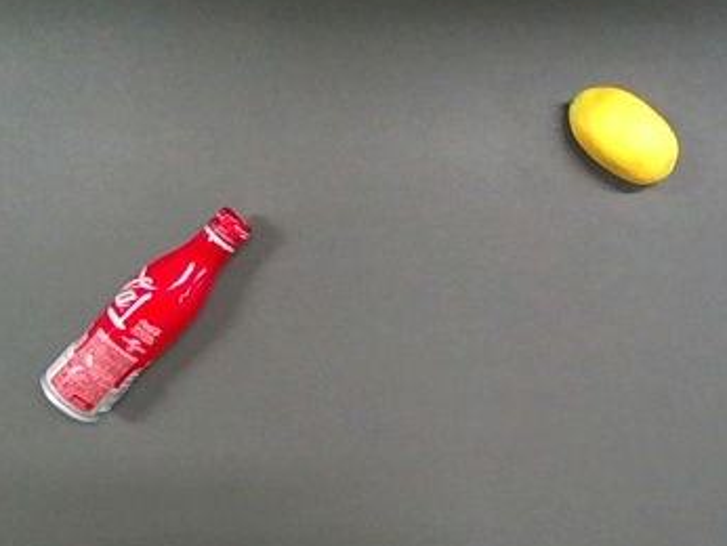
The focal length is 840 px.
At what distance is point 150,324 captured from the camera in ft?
1.822

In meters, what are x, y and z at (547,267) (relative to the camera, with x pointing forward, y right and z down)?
(0.582, 0.130, -0.004)

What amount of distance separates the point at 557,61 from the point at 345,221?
18.3cm

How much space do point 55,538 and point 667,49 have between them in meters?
0.559

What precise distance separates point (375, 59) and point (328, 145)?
67mm

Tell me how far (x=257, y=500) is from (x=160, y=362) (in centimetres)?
12.3

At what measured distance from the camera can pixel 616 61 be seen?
57.0 centimetres

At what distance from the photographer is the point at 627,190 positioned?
57.4 centimetres

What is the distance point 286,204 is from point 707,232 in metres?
0.295

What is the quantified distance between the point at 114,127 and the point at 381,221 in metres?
0.195

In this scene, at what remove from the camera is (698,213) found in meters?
0.573

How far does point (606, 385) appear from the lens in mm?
589

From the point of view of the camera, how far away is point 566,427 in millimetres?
594

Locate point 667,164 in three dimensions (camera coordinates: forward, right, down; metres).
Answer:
(0.538, 0.199, -0.071)

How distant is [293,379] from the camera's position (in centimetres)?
60.0

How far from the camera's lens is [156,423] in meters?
0.607

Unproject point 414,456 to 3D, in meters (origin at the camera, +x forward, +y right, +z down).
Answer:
(0.601, 0.038, 0.134)

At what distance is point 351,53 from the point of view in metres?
0.579
